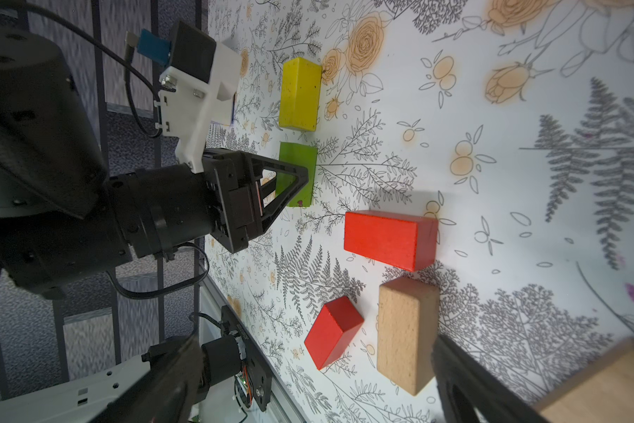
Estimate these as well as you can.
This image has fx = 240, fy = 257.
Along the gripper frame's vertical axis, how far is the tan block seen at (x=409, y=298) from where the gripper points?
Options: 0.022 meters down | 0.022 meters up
0.022 meters down
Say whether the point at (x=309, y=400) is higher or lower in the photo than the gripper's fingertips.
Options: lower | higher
lower
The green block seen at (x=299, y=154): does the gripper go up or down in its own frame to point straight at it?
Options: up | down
up
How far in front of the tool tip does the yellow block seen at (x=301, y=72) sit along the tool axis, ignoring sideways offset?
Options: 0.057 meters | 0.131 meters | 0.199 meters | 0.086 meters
0.199 meters
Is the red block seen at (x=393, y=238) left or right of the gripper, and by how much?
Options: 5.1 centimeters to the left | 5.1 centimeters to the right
5.1 centimeters to the right
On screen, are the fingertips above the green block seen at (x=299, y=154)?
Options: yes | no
no
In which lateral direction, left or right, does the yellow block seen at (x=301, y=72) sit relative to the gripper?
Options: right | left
left
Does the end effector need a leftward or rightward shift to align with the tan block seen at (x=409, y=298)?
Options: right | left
right
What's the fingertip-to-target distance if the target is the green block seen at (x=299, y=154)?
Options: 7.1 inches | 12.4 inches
7.1 inches
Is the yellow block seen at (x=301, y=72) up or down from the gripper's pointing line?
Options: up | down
up
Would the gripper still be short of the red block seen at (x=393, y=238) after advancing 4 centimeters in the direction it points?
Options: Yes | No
Yes
